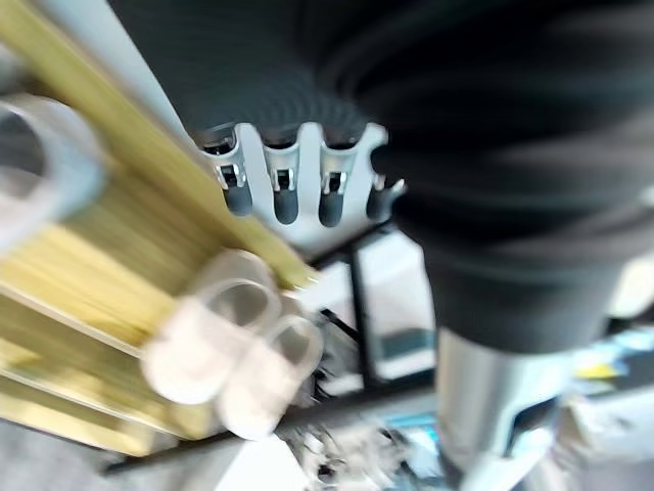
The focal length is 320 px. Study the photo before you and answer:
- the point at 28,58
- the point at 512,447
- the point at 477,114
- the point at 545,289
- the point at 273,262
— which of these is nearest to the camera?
the point at 477,114

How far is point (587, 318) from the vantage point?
9.1 cm

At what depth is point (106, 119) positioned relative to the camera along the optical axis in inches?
13.45

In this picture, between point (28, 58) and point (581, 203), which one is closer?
point (581, 203)

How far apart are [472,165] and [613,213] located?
0.113 ft

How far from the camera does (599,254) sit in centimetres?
7.4

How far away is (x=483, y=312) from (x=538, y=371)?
0.118 ft

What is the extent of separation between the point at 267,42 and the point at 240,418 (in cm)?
38.2

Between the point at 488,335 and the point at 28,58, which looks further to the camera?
the point at 28,58

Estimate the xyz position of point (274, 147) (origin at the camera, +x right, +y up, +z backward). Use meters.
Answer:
(-0.030, 0.058, -0.157)

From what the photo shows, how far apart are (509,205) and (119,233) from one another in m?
0.415

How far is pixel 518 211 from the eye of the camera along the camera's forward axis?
0.071 meters

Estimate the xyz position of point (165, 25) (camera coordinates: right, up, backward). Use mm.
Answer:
(-33, 46, -61)

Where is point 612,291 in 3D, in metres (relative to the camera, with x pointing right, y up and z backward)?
(0.074, -0.007, -0.085)

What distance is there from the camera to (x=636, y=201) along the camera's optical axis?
0.069 metres

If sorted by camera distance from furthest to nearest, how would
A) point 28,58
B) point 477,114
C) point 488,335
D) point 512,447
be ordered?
point 28,58 → point 512,447 → point 488,335 → point 477,114

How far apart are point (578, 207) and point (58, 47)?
0.426m

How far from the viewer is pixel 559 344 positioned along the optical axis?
10.8 cm

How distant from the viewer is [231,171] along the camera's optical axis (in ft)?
0.509

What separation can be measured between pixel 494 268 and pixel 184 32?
8.8 cm

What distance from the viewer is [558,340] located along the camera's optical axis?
106mm

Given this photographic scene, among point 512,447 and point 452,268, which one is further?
point 512,447

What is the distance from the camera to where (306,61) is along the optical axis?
6.3 centimetres
